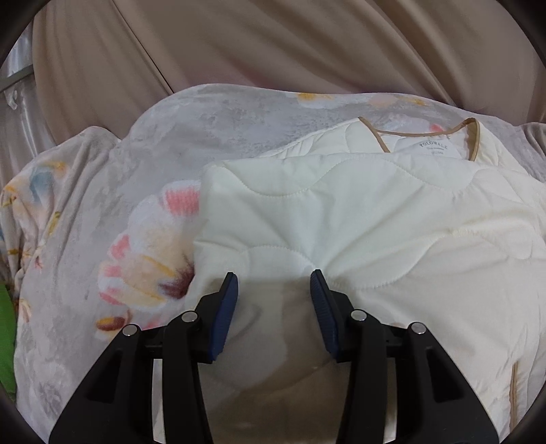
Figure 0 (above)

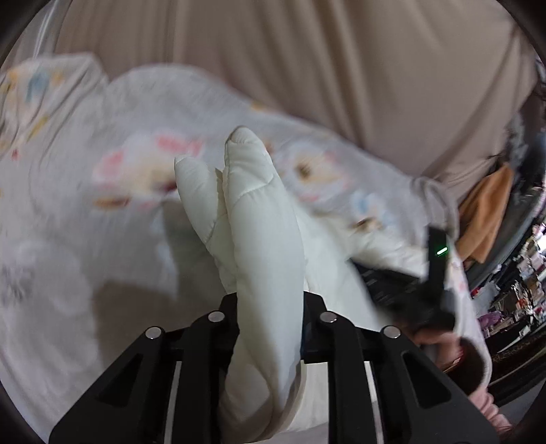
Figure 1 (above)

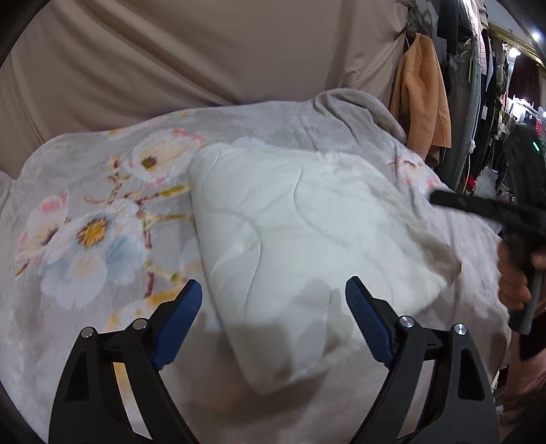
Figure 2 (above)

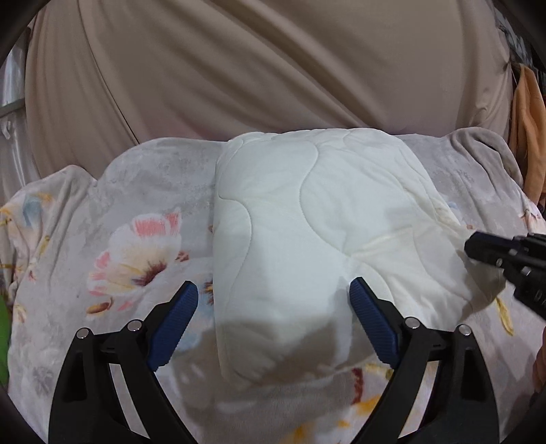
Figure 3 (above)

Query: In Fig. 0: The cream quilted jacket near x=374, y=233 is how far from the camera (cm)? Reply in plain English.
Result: Looks like 12.7 cm.
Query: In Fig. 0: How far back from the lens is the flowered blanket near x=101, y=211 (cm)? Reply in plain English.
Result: I'd estimate 24.0 cm.
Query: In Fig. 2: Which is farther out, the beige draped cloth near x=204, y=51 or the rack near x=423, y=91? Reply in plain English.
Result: The rack is farther.
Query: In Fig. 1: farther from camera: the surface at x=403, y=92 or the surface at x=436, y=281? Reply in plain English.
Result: Farther: the surface at x=403, y=92
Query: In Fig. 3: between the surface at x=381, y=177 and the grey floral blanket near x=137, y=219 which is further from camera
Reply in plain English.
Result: The grey floral blanket near x=137, y=219.
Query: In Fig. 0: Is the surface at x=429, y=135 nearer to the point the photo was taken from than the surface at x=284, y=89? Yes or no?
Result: Yes.
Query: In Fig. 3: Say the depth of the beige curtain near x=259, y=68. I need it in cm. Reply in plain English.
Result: That's 33.7 cm.
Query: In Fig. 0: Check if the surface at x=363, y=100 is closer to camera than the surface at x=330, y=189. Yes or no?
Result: No.
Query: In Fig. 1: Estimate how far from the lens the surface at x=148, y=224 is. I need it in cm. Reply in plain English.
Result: 22.0 cm.
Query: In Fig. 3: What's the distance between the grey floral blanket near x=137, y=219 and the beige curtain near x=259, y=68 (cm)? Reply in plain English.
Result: That's roughly 36.3 cm.
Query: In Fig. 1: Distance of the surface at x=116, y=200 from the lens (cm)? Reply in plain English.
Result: Around 21.6 cm.
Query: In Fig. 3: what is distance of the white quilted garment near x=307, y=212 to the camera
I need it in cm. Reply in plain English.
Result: The depth is 14.8 cm.
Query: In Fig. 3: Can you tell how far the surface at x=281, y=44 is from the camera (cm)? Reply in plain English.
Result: Roughly 29.6 cm from the viewpoint.
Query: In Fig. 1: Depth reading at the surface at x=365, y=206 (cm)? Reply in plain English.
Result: 45.4 cm from the camera.
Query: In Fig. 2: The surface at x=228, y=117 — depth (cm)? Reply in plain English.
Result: It's 47.4 cm away.
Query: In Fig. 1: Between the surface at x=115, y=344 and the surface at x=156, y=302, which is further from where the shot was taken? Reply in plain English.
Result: The surface at x=156, y=302 is the farther one.
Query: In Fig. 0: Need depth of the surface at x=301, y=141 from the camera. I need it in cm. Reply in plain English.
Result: It's about 19.3 cm away.
